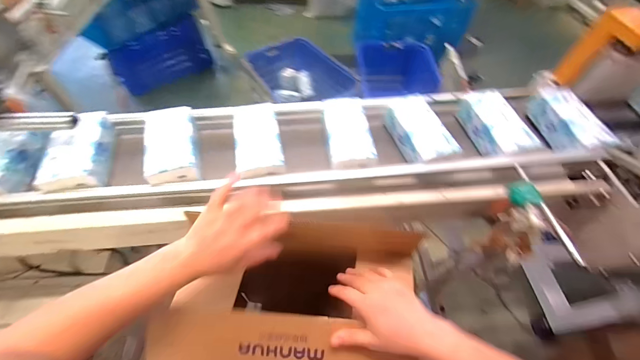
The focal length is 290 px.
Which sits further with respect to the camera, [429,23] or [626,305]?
[429,23]

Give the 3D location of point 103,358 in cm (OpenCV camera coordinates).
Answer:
(-50.0, 41.2, 66.2)

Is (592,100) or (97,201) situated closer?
(97,201)

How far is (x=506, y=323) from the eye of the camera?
1212mm

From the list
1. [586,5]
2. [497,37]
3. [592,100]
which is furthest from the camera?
[497,37]

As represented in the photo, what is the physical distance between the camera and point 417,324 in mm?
340

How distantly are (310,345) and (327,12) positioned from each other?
8.189 ft

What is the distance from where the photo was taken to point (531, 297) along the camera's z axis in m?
1.286

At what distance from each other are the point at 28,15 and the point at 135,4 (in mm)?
733

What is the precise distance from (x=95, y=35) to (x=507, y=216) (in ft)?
6.459

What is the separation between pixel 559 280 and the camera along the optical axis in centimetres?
128.3

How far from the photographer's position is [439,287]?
109.3 cm

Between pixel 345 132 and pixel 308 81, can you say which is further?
pixel 308 81

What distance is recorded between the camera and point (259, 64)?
176.7 cm

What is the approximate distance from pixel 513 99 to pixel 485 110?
145 mm

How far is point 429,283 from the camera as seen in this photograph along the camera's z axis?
3.689 feet

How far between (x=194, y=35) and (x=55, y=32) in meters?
0.974

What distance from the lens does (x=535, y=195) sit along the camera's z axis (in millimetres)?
522

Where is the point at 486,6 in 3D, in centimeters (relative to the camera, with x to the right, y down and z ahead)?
(123.0, -127.7, 211.4)

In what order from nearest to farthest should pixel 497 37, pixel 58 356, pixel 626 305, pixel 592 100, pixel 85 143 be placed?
pixel 58 356 → pixel 85 143 → pixel 592 100 → pixel 626 305 → pixel 497 37

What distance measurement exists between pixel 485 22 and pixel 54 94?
268.0cm

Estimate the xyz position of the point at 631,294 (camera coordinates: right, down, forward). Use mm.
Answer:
(937, 343, 862)

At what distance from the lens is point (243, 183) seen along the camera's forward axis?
0.519 m
